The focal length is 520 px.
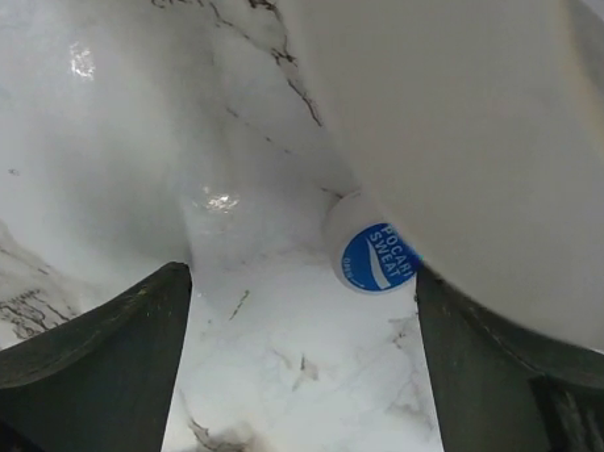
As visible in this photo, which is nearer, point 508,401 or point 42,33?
point 508,401

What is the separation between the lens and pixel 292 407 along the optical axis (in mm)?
202

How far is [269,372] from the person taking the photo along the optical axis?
190 millimetres

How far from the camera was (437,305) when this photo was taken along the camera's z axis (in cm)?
11.8

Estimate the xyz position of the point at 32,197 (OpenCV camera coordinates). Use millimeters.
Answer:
(-72, -8, 140)

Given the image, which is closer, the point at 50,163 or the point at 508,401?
the point at 508,401

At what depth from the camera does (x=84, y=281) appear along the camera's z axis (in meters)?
0.16

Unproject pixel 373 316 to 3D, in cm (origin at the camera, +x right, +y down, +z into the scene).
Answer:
(2.5, 3.1, 18.1)

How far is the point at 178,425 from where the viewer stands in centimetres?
19.9

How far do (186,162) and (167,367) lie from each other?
0.05m

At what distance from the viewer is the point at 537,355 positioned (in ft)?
0.26

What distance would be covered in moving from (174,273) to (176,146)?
33 mm

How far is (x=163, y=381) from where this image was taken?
0.13 metres

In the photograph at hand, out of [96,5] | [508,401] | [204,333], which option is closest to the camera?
[508,401]

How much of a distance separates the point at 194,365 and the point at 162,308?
0.07m

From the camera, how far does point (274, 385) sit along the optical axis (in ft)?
0.64

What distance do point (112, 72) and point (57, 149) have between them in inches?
1.01

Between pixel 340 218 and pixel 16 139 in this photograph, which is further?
pixel 340 218

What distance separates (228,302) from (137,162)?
0.06 meters

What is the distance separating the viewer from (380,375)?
199 millimetres

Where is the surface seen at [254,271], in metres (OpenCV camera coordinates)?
(-0.015, 0.014, 0.163)

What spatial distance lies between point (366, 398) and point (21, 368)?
15.1cm

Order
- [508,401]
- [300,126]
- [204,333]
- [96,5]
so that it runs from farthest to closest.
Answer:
[204,333] → [300,126] → [96,5] → [508,401]
